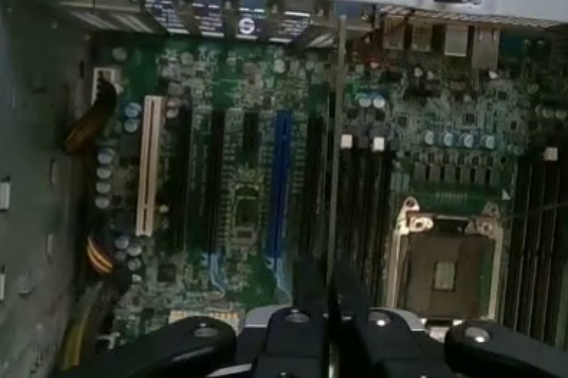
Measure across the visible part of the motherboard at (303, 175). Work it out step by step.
Physical size ≈ 27.8 cm
Opposite edges: (92, 189), (516, 162)
Size in the image = √((516 - 92)² + (189 - 162)²) = 425 px
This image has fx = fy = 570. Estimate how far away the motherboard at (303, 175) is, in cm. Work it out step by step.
Distance = focal length × physical size / size in the image = 570 × 27.8 / 425 = 37.3 cm
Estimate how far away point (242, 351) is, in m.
0.106
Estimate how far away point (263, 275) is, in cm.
36.9
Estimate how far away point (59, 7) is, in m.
0.259
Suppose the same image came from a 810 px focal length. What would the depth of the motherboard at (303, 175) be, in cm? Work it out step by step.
Distance = focal length × physical size / size in the image = 810 × 27.8 / 425 = 53.0 cm
